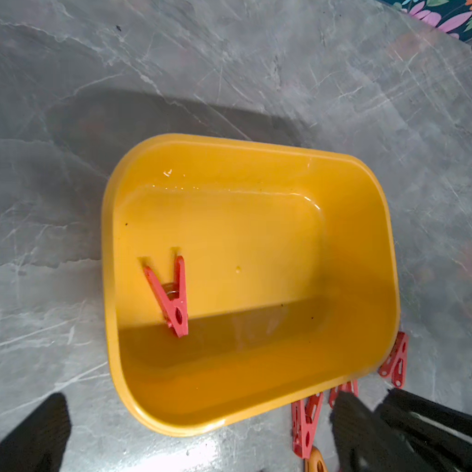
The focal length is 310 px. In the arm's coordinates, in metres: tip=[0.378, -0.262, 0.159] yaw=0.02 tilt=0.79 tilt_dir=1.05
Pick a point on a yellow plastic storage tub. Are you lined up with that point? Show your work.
Yellow plastic storage tub: pixel (272, 217)
Spot straight below the gripper: (117, 346)
Gap right in the picture: about 0.134 m
Gap up in the picture: about 0.099 m
Picture right, in the arm's axes = (cos(yaw), sin(yaw)) = (cos(0.02), sin(0.02)) = (1.000, 0.020)
Picture up, in the arm's axes = (-sin(yaw), cos(yaw)) = (-0.020, 1.000)
Move = gap right * picture right + gap up * picture up = 0.134 * (1.000, 0.020) + 0.099 * (-0.020, 1.000) = (0.132, 0.102) m
Goal = tip + move = (0.378, -0.262) + (0.132, 0.102) = (0.510, -0.160) m
Length of the move = sqrt(0.132^2 + 0.102^2) = 0.167 m
Lined up (within 0.02 m)? 0.167 >= 0.02, so no
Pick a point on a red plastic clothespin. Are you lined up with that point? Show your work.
Red plastic clothespin: pixel (306, 431)
Spot straight below the gripper: (117, 346)
Gap right in the picture: about 0.164 m
Gap up in the picture: about -0.077 m
Picture right, in the arm's axes = (cos(yaw), sin(yaw)) = (cos(0.02), sin(0.02)) = (1.000, 0.020)
Picture up, in the arm's axes = (-sin(yaw), cos(yaw)) = (-0.020, 1.000)
Move = gap right * picture right + gap up * picture up = 0.164 * (1.000, 0.020) + (-0.077) * (-0.020, 1.000) = (0.166, -0.074) m
Goal = tip + move = (0.378, -0.262) + (0.166, -0.074) = (0.544, -0.336) m
Length of the move = sqrt(0.166^2 + (-0.074)^2) = 0.182 m
Lined up (within 0.02 m)? 0.182 >= 0.02, so no
